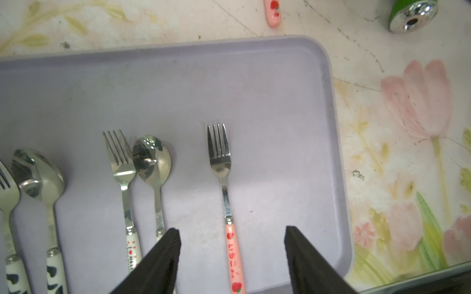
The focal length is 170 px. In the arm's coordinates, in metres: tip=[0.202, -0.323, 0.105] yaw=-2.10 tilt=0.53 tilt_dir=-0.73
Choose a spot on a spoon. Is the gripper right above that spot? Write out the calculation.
Spoon: pixel (38, 176)
Going straight down, the gripper lands at: (223, 197)
Error right in the picture ≈ -0.176 m
Error up in the picture ≈ 0.025 m
Picture right, in the arm's axes = (cos(yaw), sin(yaw)) = (cos(-2.10), sin(-2.10)) = (-0.505, -0.863)
Picture up, in the arm's axes = (-sin(yaw), cos(yaw)) = (0.863, -0.505)
Move = error right × picture right + error up × picture up = -0.176 × (-0.505, -0.863) + 0.025 × (0.863, -0.505) = (0.110, 0.139) m
New position = tip + move = (0.202, -0.323) + (0.110, 0.139) = (0.312, -0.184) m
Distance to move = √(0.110² + 0.139²) = 0.177 m
Lined up (within 0.02 m)? 0.177 ≥ 0.02, so no
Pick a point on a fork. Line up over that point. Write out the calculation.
Fork: pixel (120, 155)
Going straight down, the gripper lands at: (223, 197)
Error right in the picture ≈ -0.109 m
Error up in the picture ≈ 0.043 m
Picture right, in the arm's axes = (cos(yaw), sin(yaw)) = (cos(-2.10), sin(-2.10)) = (-0.505, -0.863)
Picture up, in the arm's axes = (-sin(yaw), cos(yaw)) = (0.863, -0.505)
Move = error right × picture right + error up × picture up = -0.109 × (-0.505, -0.863) + 0.043 × (0.863, -0.505) = (0.092, 0.072) m
New position = tip + move = (0.202, -0.323) + (0.092, 0.072) = (0.294, -0.251) m
Distance to move = √(0.092² + 0.072²) = 0.117 m
Lined up to begin with (within 0.02 m)? 0.117 ≥ 0.02, so no
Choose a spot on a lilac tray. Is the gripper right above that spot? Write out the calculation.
Lilac tray: pixel (257, 85)
Going straight down, the gripper lands at: (223, 197)
Error right in the picture ≈ 0.039 m
Error up in the picture ≈ 0.118 m
Picture right, in the arm's axes = (cos(yaw), sin(yaw)) = (cos(-2.10), sin(-2.10)) = (-0.505, -0.863)
Picture up, in the arm's axes = (-sin(yaw), cos(yaw)) = (0.863, -0.505)
Move = error right × picture right + error up × picture up = 0.039 × (-0.505, -0.863) + 0.118 × (0.863, -0.505) = (0.082, -0.093) m
New position = tip + move = (0.202, -0.323) + (0.082, -0.093) = (0.284, -0.416) m
Distance to move = √(0.082² + (-0.093)²) = 0.124 m
Lined up (within 0.02 m)? 0.124 ≥ 0.02, so no
